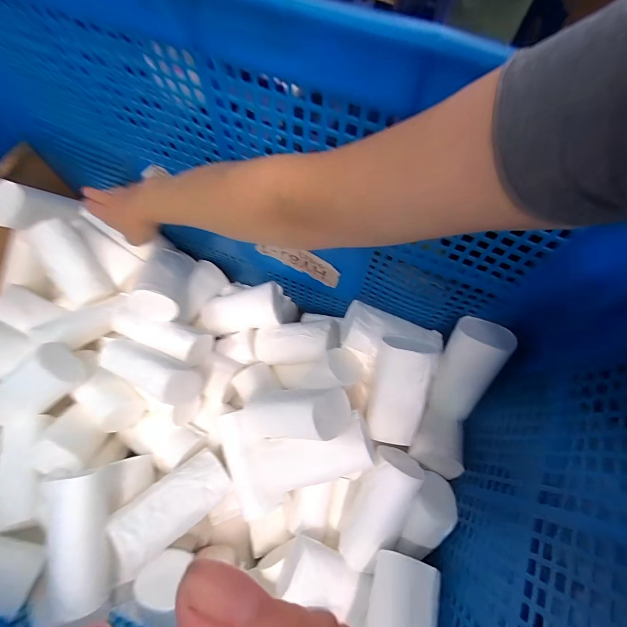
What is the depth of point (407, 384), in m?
0.386
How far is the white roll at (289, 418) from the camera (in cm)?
39.9
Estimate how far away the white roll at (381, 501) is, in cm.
39.3
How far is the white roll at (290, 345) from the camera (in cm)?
52.2
